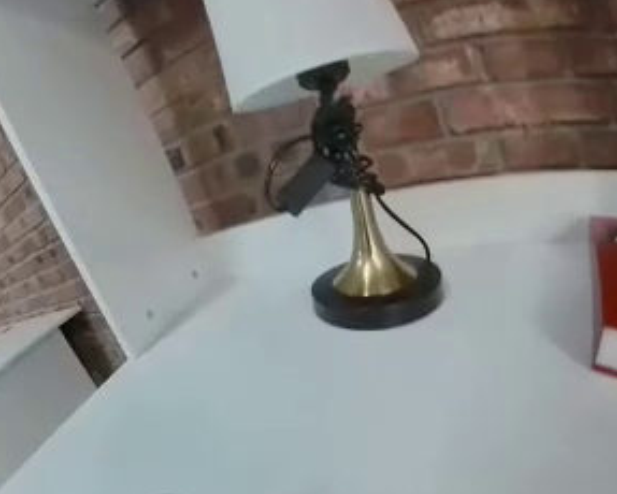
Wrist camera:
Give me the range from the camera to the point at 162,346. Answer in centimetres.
The depth of the point at 162,346 is 35.8 cm.
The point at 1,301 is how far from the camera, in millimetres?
The point at 1,301 lies at roughly 889 mm from the camera.
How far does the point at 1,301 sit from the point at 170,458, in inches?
A string stretched from the point at 170,458 to the point at 1,301 would measure 50.6 in.
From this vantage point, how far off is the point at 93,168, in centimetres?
From where the picture was taken, the point at 93,168 is about 35.0 cm away.
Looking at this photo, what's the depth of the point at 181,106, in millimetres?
Looking through the camera, the point at 181,106 is about 537 mm away.
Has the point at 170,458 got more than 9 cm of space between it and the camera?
Yep.
